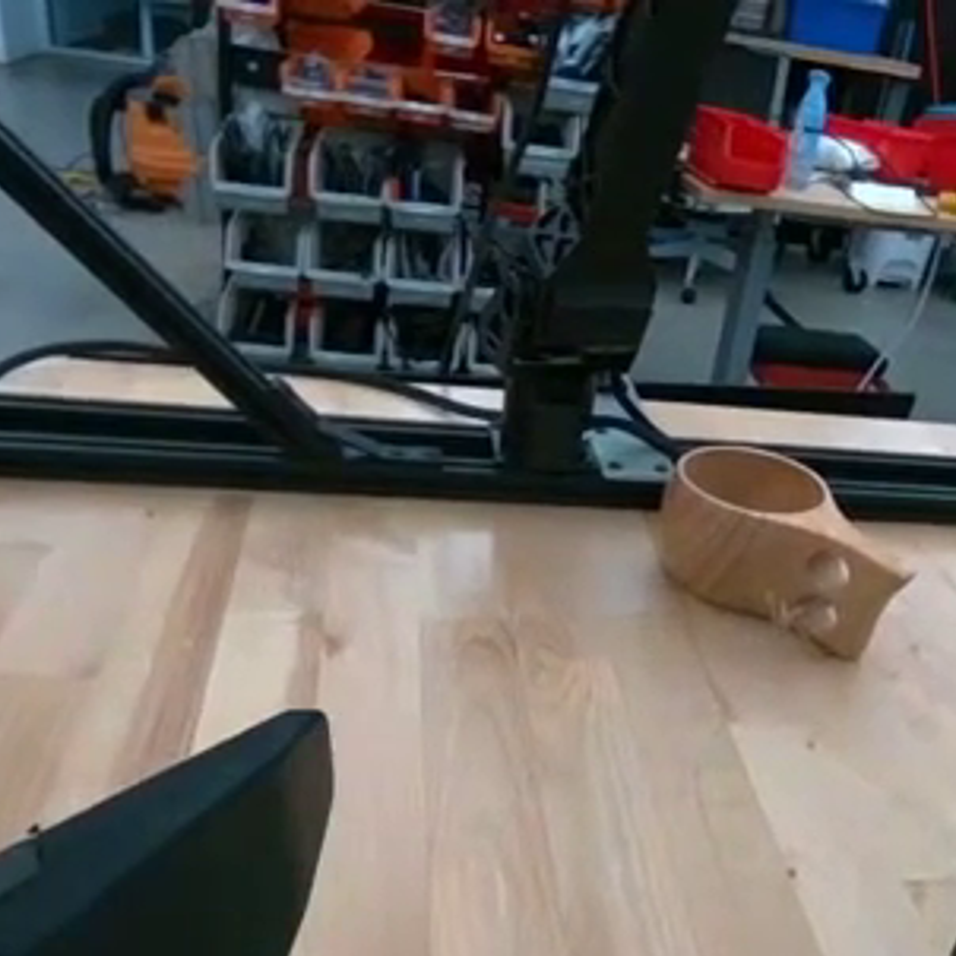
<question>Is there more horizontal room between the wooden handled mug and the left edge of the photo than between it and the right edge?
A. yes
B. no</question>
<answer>A.</answer>
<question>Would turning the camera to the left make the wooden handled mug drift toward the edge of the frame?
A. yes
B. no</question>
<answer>A.</answer>
